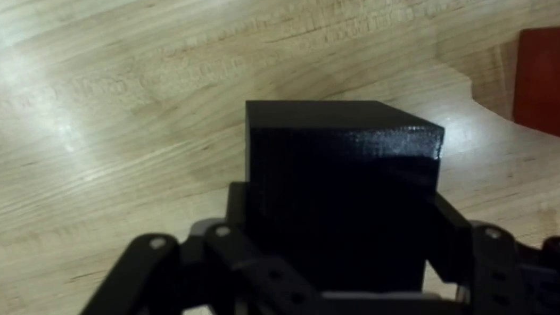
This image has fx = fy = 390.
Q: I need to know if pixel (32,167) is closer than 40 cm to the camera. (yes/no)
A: yes
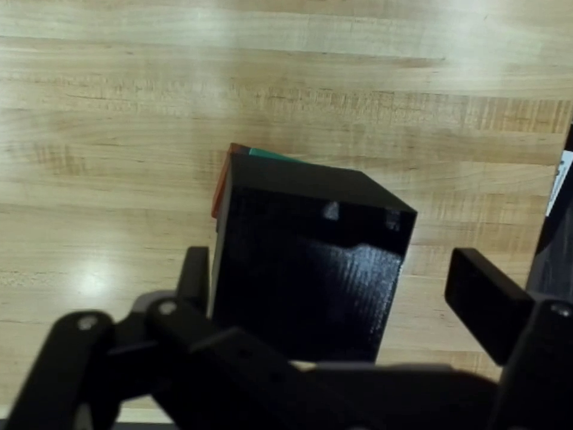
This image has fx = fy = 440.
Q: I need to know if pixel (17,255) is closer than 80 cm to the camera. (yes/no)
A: yes
